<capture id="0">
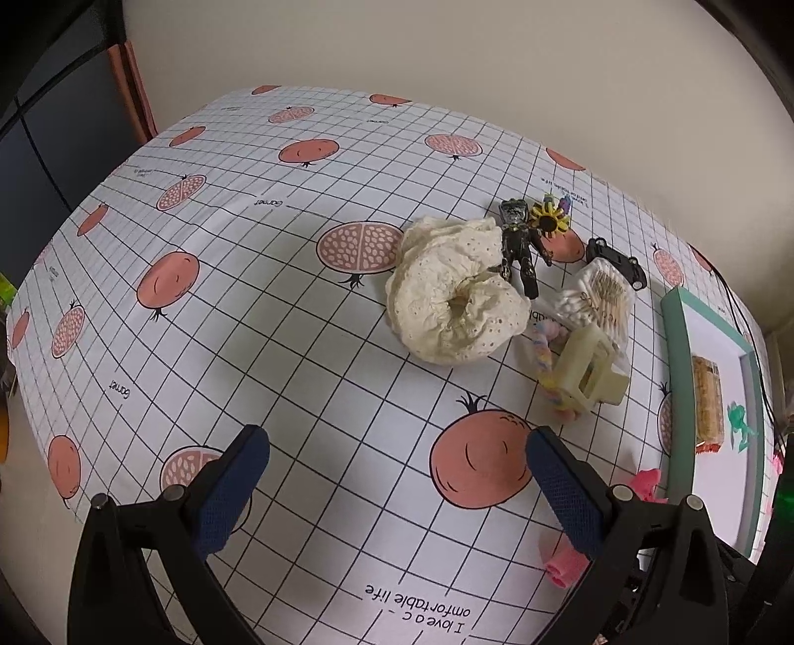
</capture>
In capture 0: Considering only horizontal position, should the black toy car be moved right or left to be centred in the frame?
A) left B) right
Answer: A)
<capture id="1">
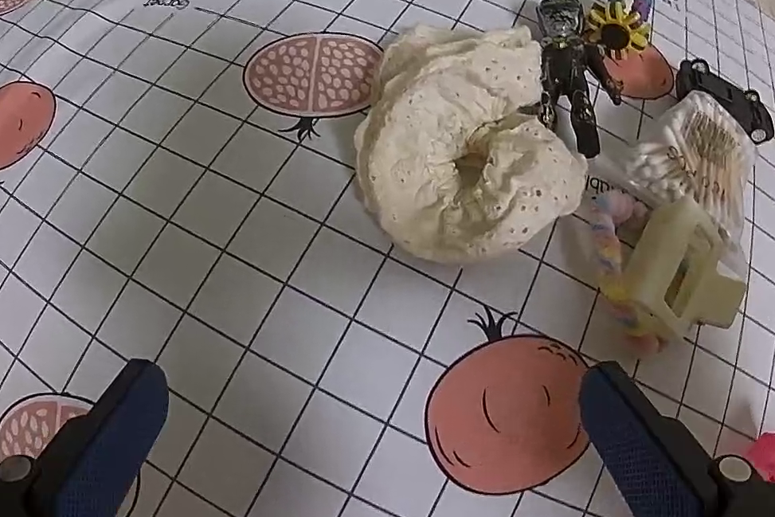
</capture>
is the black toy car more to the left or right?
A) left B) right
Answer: B)
